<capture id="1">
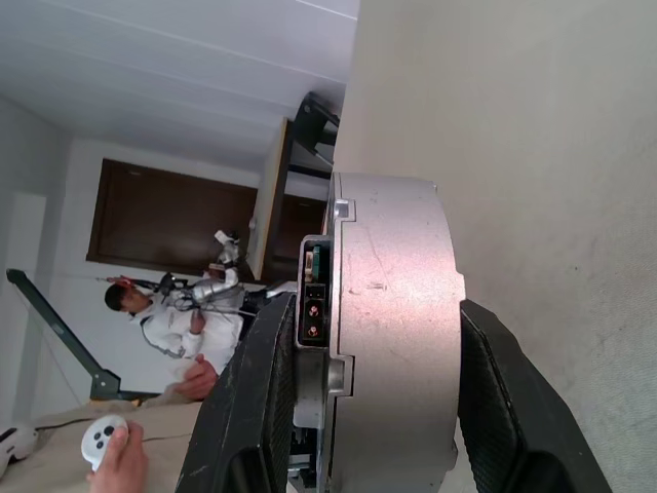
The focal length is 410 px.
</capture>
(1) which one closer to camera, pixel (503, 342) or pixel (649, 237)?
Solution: pixel (503, 342)
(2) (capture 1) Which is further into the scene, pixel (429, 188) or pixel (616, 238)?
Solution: pixel (616, 238)
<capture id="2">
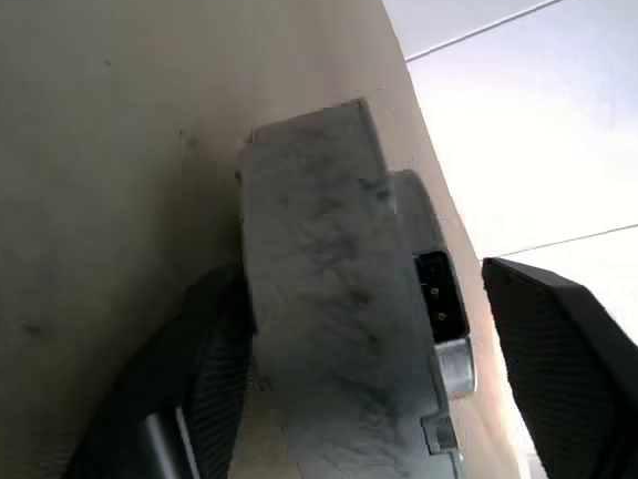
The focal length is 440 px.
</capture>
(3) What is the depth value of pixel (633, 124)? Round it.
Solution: 63 cm
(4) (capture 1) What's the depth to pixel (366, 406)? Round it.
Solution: 8 cm
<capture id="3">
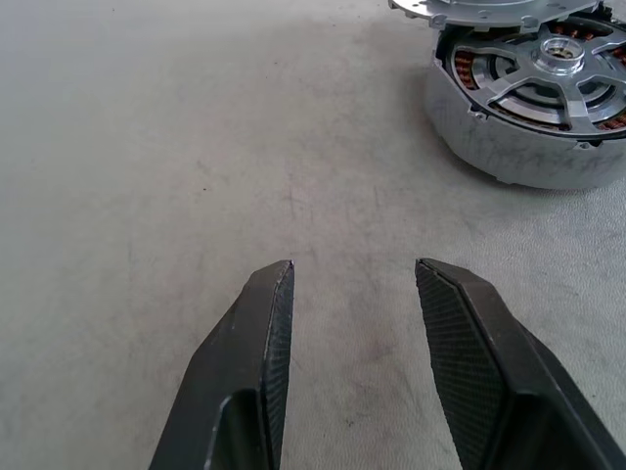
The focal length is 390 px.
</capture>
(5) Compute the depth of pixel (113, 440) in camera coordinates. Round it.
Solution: 10 cm
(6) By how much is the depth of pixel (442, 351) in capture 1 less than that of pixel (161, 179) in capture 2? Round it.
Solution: 2 cm
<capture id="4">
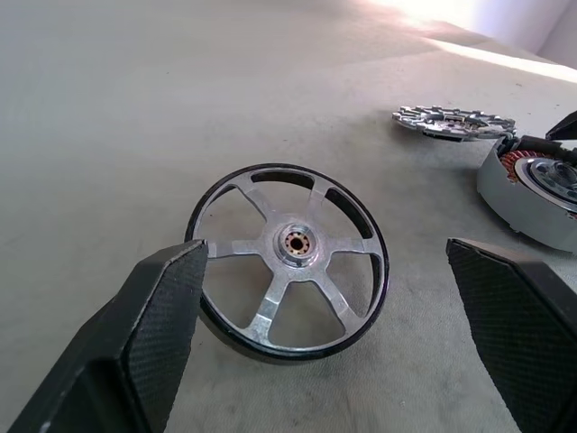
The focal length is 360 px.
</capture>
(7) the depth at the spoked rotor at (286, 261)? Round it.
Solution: 12 cm
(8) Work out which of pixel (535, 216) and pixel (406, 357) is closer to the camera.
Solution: pixel (406, 357)
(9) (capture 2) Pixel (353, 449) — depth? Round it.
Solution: 8 cm
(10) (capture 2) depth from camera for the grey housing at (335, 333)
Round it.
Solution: 8 cm
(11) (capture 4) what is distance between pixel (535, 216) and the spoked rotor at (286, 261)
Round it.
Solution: 14 cm
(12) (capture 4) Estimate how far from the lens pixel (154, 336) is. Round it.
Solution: 7 cm
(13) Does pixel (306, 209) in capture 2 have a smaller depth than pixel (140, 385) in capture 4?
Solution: no
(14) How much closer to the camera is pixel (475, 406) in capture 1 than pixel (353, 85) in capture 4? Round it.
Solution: 23 cm
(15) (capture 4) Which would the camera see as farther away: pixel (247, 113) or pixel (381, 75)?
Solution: pixel (381, 75)
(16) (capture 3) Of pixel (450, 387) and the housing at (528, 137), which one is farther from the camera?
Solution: the housing at (528, 137)
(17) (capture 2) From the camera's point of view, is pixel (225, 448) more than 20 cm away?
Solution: no
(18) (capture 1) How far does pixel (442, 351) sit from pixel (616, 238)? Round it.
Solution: 13 cm
